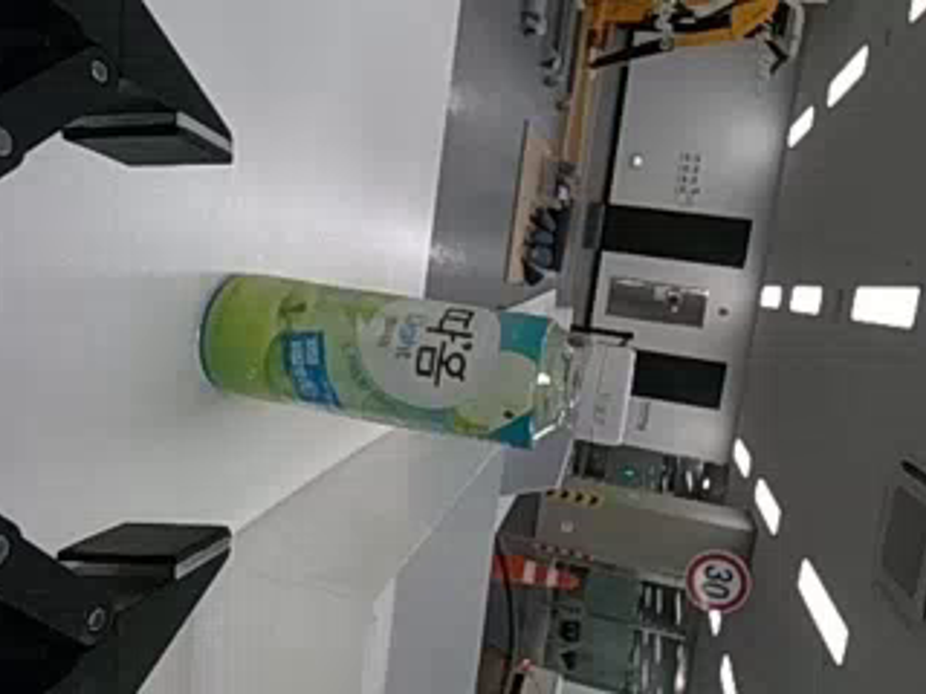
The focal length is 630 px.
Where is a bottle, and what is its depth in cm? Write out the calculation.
Pixel: (438, 368)
Endpoints: (380, 420), (401, 298)
Span in the image = √((401 - 380)² + (420 - 298)²) = 124 px
Physical span ≈ 5.1 cm
Depth = focal length · physical span / span in the image = 630 · 5.1 / 124 = 25.9 cm
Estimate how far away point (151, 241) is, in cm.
25.3
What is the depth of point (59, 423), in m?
0.224
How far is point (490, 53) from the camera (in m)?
3.670
